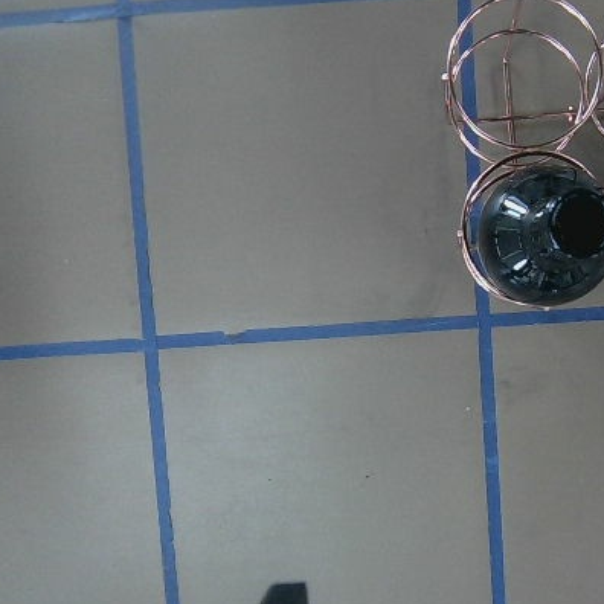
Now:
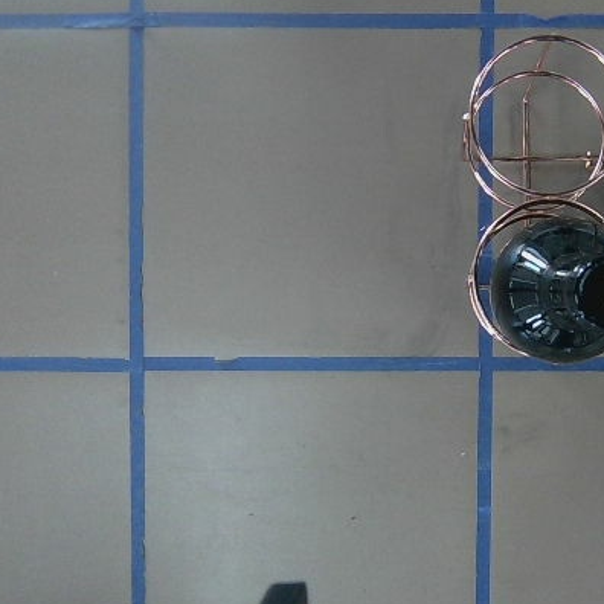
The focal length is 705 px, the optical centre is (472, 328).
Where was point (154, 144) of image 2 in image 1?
[150, 129]
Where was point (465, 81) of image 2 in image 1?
[445, 45]
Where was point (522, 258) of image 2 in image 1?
[504, 207]
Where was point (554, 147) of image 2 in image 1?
[537, 104]
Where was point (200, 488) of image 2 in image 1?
[219, 458]
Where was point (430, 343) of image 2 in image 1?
[429, 304]
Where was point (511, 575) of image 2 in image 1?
[522, 522]
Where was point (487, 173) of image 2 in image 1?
[471, 132]
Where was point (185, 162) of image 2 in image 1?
[180, 145]
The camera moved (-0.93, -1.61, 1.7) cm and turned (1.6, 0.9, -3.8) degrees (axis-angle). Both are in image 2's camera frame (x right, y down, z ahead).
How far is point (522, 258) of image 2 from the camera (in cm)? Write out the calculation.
Match in image 1: (504, 207)
Lens distortion: small
Without the rotation = (504, 207) rotated by (-1.6, -0.9, 3.8) degrees = (500, 229)
Shift in y = 229 - 258 = -29 px
Pixels from centre = 229 - 328 = -99 px
Depth = (focal length · move down - pixels from centre · move ahead) / shift = (705 · (-1.61) - (-99) · 1.7) / (-29) = (-1135.05 - (-168.3)) / (-29) = -966.75 / (-29) = 33.3 cm
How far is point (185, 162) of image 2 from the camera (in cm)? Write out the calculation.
Match in image 1: (180, 145)
Lens distortion: small
Without the rotation = (180, 145) rotated by (-1.6, -0.9, 3.8) degrees = (181, 145)
Shift in y = 145 - 162 = -17 px
Pixels from centre = 145 - 328 = -183 px
Depth = (focal length · move down - pixels from centre · move ahead) / shift = (705 · (-1.61) - (-183) · 1.7) / (-17) = (-1135.05 - (-311.1)) / (-17) = -823.95 / (-17) = 48.5 cm
